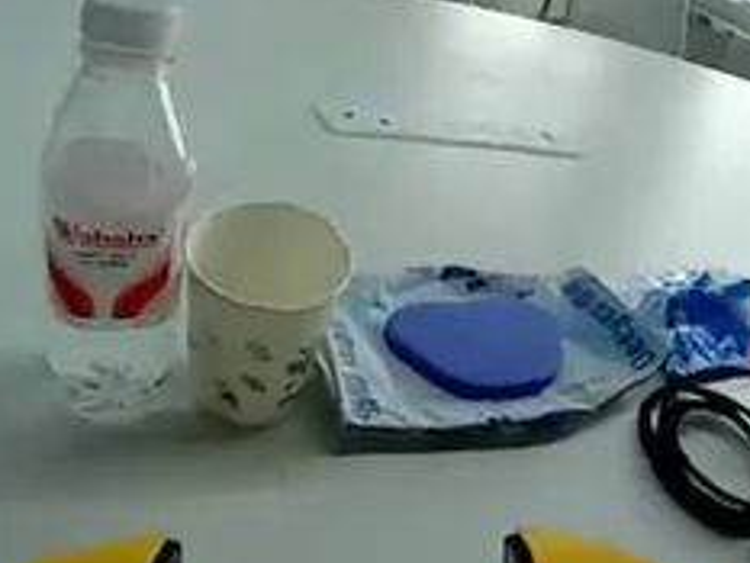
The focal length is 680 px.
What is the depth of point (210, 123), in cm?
54.1
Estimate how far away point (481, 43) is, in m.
0.98
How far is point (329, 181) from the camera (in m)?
0.51
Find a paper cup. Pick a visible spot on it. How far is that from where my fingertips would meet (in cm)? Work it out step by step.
Where the fingertips would meet: at (331, 504), depth ≈ 12.4 cm
Paper cup: at (271, 265), depth ≈ 30.4 cm
Forward = object depth - fingertip depth = 30.4 - 12.4 = 18.0 cm
Right of the fingertips ≈ -3.0 cm
Down from the fingertips ≈ -4.0 cm
Total distance = √(forward² + right² + down²) = √(18.0² + (-3.0)² + (-4.0)²) = 18.7 cm
